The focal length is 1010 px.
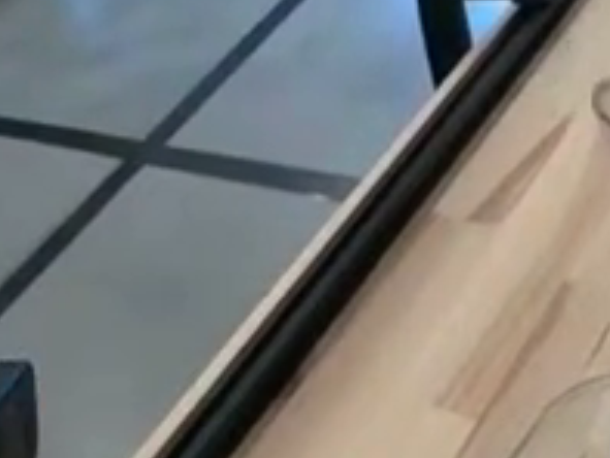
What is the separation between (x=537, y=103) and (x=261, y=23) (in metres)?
2.123

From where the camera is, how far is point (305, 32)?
8.397 feet

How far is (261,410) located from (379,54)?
197.9cm

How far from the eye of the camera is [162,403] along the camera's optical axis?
5.600ft

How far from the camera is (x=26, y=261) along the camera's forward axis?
214.2cm

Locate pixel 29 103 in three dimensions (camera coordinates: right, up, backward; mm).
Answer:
(-752, 341, -2698)

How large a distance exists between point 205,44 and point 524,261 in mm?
2244

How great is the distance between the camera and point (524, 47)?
63.4 centimetres

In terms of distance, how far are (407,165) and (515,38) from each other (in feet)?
0.436

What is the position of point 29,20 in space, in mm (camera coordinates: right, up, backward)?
(-868, 656, -3117)

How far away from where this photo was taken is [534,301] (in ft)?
1.588

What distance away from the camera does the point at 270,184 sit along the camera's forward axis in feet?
6.887

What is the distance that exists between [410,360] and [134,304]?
59.26 inches

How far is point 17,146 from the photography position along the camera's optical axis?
253.3 centimetres

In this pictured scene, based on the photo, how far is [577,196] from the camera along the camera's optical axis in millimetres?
531

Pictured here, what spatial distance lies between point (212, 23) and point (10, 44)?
0.695 m

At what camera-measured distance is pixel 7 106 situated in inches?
107.02

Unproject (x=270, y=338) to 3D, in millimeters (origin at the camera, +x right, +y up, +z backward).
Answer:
(-17, -54, -490)
